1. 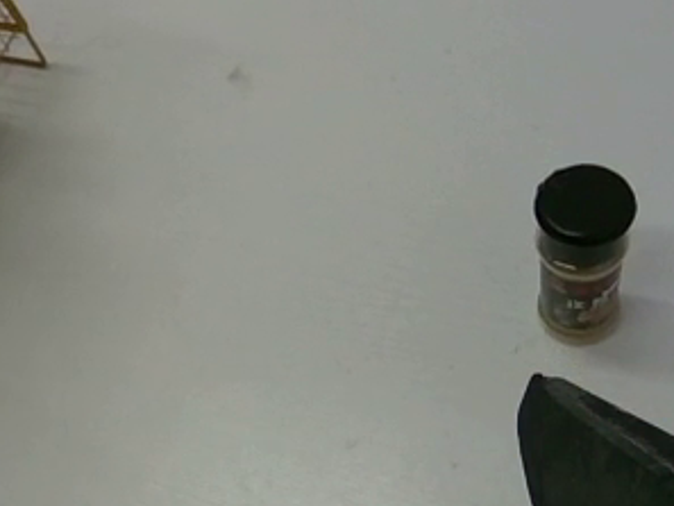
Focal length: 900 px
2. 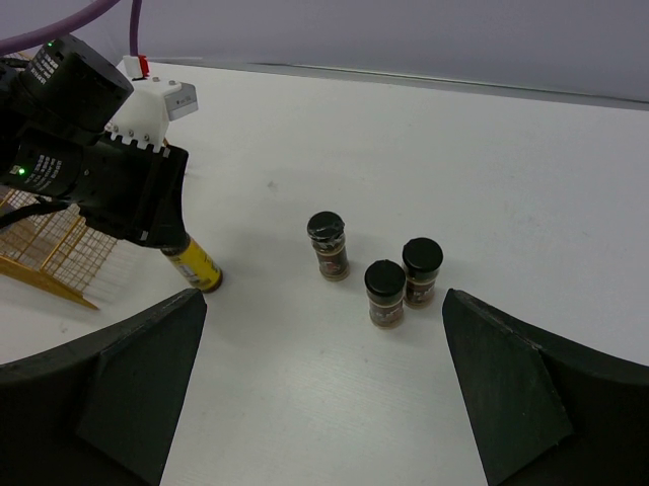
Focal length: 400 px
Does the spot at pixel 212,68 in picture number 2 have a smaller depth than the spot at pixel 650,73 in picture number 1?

No.

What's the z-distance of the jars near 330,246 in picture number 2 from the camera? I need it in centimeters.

About 44.7 cm.

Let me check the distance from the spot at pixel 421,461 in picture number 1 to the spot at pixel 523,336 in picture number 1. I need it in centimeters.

About 8.5 cm.

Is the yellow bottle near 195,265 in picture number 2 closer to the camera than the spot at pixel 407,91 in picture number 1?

Yes.

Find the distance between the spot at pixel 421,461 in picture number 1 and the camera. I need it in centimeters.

About 44.9 cm.

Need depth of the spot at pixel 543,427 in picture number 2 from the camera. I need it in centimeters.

About 7.9 cm.

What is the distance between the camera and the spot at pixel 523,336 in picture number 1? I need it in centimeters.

About 47.3 cm.

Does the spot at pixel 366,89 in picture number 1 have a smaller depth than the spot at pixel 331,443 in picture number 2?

No.

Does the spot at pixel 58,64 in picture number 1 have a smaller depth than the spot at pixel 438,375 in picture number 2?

No.

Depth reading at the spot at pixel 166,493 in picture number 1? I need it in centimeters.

About 46.5 cm.

